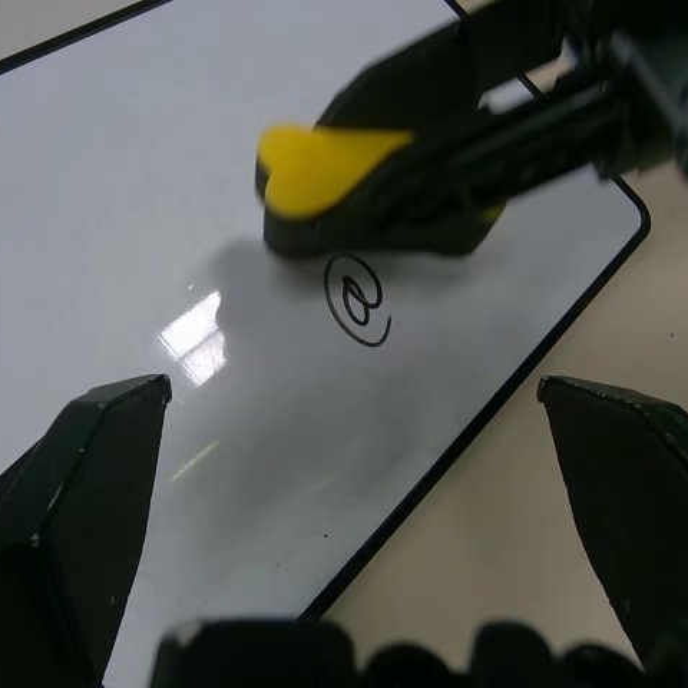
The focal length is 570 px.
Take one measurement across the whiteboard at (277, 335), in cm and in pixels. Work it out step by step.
Actual size ≈ 19.3 cm
Opposite edges: (41, 58), (412, 492)
Apparent size = √((412 - 41)² + (492 - 58)²) = 571 px
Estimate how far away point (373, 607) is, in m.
0.16
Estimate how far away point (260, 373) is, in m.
0.18
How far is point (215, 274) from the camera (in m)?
0.18
